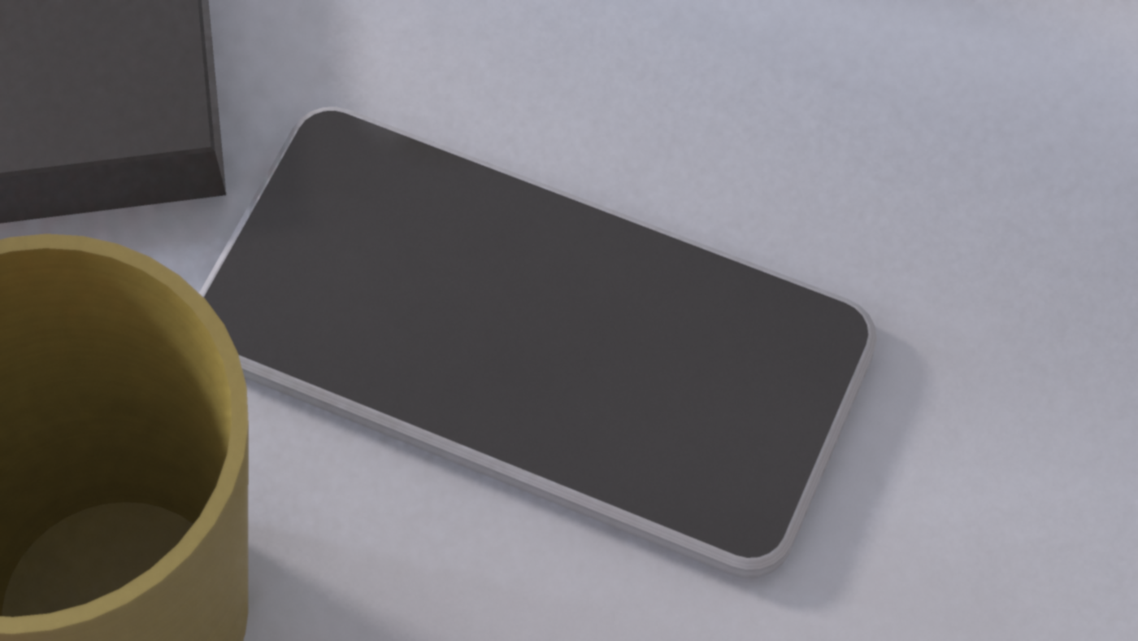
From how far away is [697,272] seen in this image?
1.842 feet

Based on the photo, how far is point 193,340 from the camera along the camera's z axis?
0.468 meters

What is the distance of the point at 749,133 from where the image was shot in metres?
0.587

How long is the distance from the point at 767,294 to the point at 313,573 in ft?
0.386

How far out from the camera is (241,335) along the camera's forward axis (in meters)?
0.555

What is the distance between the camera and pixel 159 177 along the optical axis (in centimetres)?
56.8

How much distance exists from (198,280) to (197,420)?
0.268ft

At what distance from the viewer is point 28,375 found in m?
0.496

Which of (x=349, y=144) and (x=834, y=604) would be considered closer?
(x=834, y=604)

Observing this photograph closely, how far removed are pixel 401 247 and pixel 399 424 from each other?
0.142ft

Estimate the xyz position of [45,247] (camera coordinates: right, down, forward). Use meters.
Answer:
(-0.097, -0.013, 0.463)

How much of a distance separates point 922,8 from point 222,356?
225 mm

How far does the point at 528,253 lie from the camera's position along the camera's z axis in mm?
564

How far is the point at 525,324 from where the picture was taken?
1.823 feet

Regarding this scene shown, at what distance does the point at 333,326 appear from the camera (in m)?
0.556

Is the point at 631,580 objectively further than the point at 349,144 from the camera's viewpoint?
No

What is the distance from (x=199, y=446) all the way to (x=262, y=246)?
0.074 m

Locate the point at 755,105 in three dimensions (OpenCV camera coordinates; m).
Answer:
(0.044, -0.051, 0.591)

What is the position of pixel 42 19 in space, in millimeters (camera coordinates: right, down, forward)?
(-121, -69, 577)
